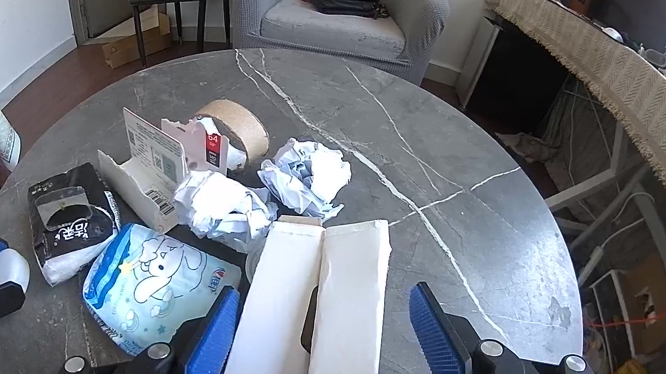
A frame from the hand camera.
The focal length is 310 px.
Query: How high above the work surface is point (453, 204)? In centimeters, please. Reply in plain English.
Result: Its height is 0.0 cm.
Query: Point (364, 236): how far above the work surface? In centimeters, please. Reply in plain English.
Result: It's 5.6 cm up.
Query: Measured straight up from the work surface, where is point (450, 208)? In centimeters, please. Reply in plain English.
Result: It's 0.0 cm up.
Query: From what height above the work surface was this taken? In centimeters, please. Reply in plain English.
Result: It's 15.1 cm up.
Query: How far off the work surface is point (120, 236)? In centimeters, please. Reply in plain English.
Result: It's 1.8 cm up.
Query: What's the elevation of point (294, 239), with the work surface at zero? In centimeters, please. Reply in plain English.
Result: It's 4.4 cm up.
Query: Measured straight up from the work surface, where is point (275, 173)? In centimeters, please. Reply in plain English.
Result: It's 3.4 cm up.
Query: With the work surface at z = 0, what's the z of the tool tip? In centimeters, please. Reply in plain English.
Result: I'd estimate 2.9 cm.
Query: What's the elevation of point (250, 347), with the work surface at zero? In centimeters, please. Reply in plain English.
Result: Its height is 3.6 cm.
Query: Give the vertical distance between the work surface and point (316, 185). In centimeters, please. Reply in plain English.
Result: It's 3.1 cm up.
